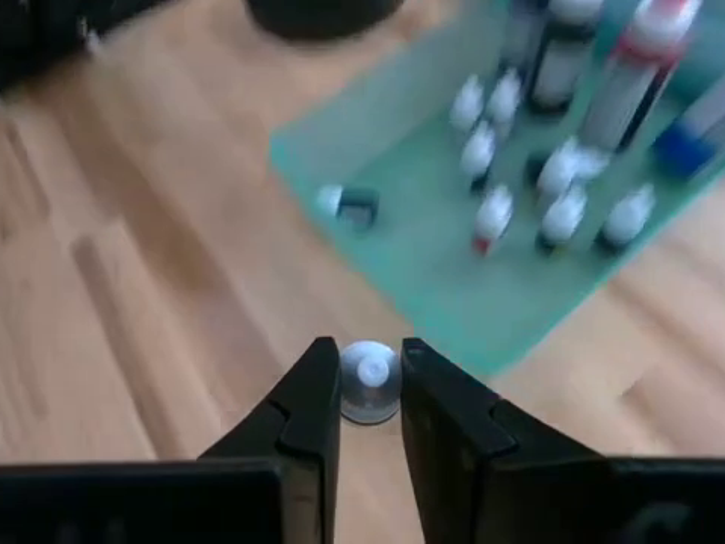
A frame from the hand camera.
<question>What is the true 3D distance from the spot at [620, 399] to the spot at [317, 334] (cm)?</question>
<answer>16.6 cm.</answer>
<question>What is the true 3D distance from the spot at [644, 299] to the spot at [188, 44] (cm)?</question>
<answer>42.5 cm.</answer>
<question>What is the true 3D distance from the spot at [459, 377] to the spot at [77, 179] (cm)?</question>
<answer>39.7 cm.</answer>
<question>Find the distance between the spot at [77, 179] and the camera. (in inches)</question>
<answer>15.0 in.</answer>
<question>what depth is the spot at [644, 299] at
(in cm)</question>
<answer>28.6 cm.</answer>
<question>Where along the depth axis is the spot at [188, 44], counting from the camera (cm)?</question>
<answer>44.5 cm.</answer>
